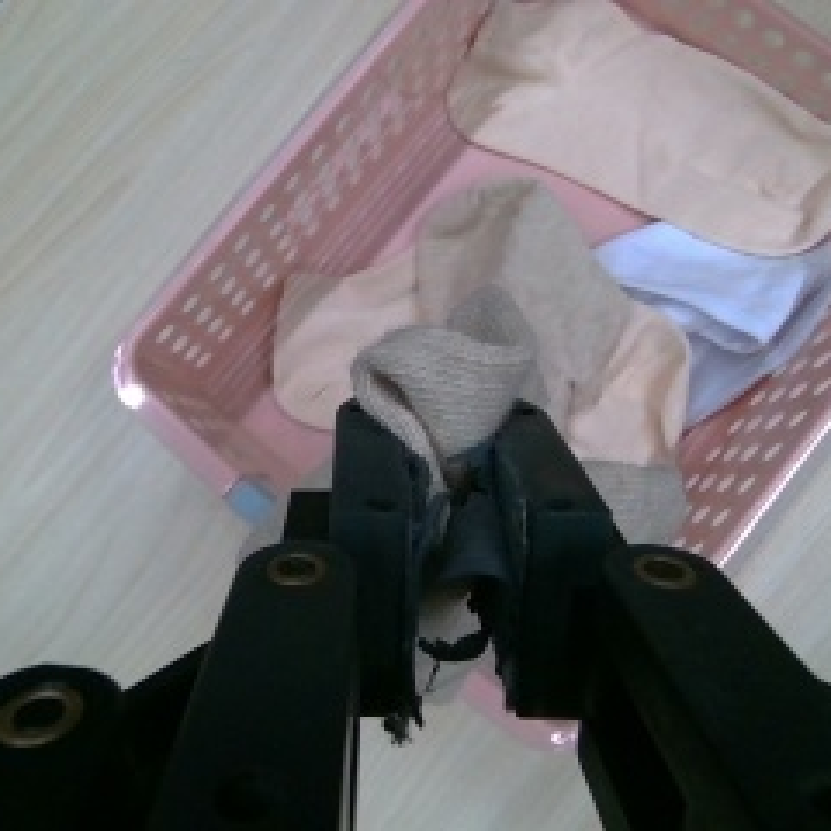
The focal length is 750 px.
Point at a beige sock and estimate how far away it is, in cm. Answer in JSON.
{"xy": [583, 95], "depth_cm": 34.8}
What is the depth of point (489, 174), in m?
0.35
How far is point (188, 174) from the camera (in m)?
0.36
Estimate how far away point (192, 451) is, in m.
0.26
